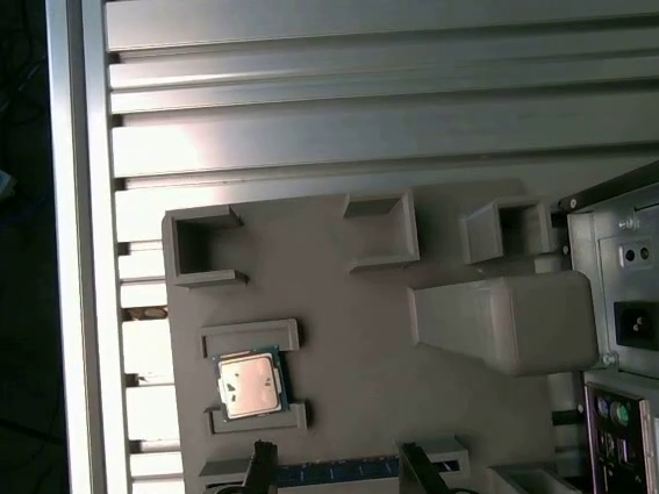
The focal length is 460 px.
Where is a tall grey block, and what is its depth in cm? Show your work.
Pixel: (503, 320)
Endpoints: (499, 278), (508, 373)
Apparent size = √((508 - 499)² + (373 - 278)²) = 95 px
Actual size ≈ 2.8 cm
Depth = focal length × actual size / apparent size = 460 × 2.8 / 95 = 13.6 cm
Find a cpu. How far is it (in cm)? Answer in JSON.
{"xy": [249, 385], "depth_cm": 25.6}
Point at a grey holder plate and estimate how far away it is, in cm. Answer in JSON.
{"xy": [352, 350], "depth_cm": 27.0}
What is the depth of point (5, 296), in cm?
110.1
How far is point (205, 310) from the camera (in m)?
0.270
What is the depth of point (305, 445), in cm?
26.8
